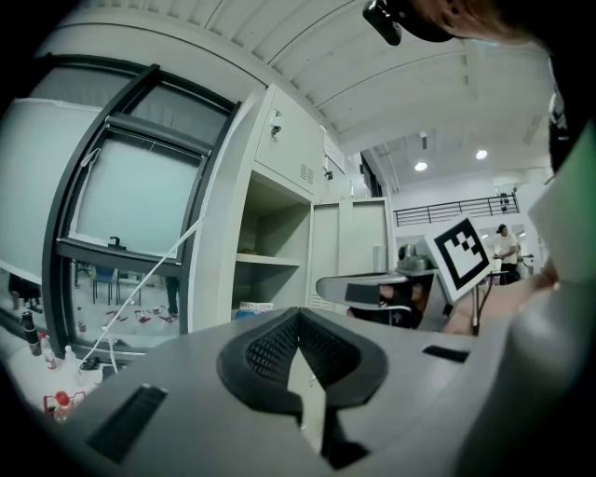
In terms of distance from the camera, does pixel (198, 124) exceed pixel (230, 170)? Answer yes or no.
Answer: yes
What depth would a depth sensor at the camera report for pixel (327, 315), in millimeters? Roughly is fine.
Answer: 93 millimeters
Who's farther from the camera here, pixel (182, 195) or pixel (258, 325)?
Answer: pixel (182, 195)
